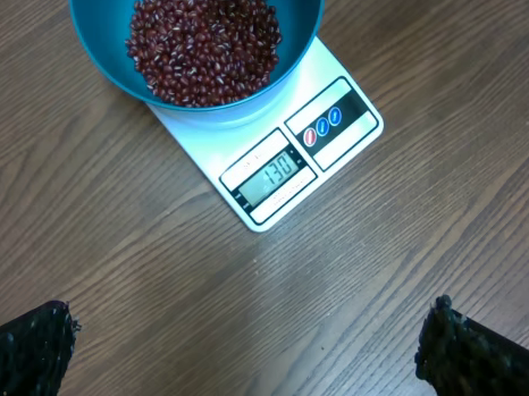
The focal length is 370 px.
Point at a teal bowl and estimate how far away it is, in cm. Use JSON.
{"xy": [101, 5], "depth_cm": 26.1}
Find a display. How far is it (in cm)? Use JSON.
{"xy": [278, 170], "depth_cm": 31.6}
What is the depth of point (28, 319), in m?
0.079
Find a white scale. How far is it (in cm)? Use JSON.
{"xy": [270, 145], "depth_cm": 31.4}
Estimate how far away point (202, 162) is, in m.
0.309
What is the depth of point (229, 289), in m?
0.324
